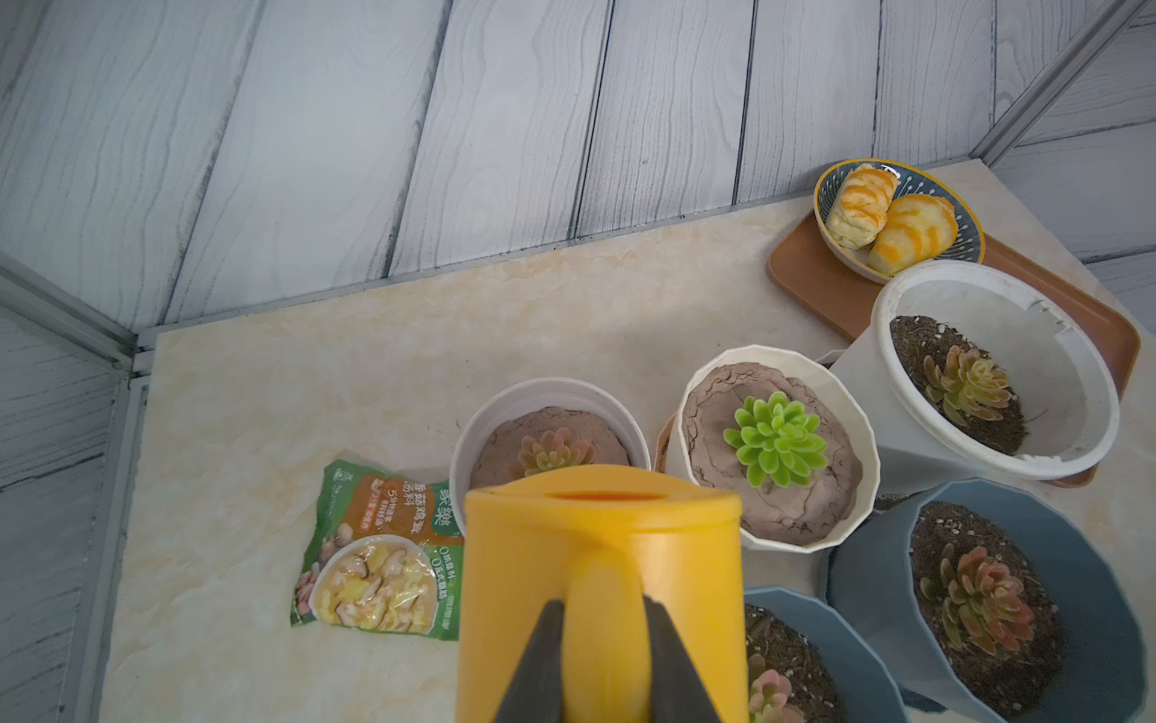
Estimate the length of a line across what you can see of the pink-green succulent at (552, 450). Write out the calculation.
Actual size ≈ 5.0 cm
Edge pixels: (518, 458), (589, 442)
Size in pixels = √((589 − 518)² + (458 − 442)²) = 73 px
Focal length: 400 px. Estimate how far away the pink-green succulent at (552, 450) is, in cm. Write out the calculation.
Distance from the camera = focal length × actual size / size in pixels = 400 × 5.0 / 73 = 27.4 cm
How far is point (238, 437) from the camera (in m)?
0.384
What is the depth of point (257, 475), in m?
0.370
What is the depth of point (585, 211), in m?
0.491
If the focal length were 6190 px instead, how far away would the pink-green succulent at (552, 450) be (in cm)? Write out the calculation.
Distance from the camera = focal length × actual size / size in pixels = 6190 × 5.0 / 73 = 424.0 cm
